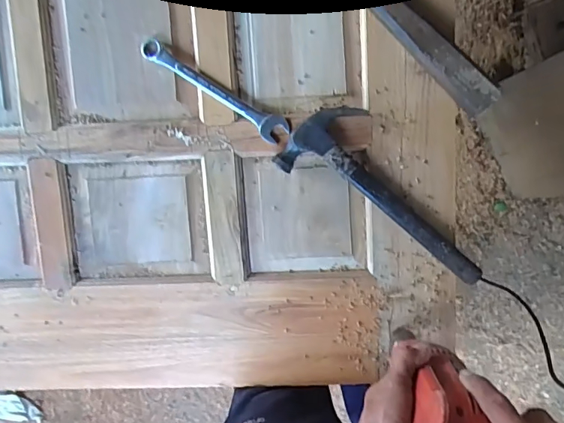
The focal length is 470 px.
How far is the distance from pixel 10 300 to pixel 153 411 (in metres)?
0.700

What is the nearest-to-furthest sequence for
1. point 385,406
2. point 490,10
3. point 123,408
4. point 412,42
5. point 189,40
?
point 385,406 < point 412,42 < point 189,40 < point 490,10 < point 123,408

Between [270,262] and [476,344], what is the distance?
74.7 centimetres

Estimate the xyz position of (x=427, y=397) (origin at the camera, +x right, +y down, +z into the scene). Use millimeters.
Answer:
(123, 157, 393)

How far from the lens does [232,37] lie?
0.573 metres

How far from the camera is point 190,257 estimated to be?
2.024 feet

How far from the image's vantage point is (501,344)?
111.3 centimetres

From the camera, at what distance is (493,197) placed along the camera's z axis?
108.6 centimetres

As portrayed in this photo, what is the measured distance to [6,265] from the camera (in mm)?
645

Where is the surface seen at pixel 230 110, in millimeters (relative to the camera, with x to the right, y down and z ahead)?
(-63, -124, 578)

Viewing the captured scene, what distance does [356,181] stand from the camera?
0.562 m

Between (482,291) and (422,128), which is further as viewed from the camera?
(482,291)

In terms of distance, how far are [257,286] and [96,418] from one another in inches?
34.90

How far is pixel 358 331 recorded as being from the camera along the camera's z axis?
1.988 ft

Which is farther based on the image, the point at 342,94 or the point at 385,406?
the point at 342,94

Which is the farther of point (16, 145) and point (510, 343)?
point (510, 343)

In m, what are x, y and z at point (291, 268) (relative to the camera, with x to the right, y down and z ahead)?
(0.013, 0.075, 0.612)

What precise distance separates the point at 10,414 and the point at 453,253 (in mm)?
1262

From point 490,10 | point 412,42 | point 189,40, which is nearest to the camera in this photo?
point 412,42

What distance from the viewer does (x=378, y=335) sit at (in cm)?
60.5

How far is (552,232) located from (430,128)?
72.9 centimetres

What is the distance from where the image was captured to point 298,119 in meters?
0.586

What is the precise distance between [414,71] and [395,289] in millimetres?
270
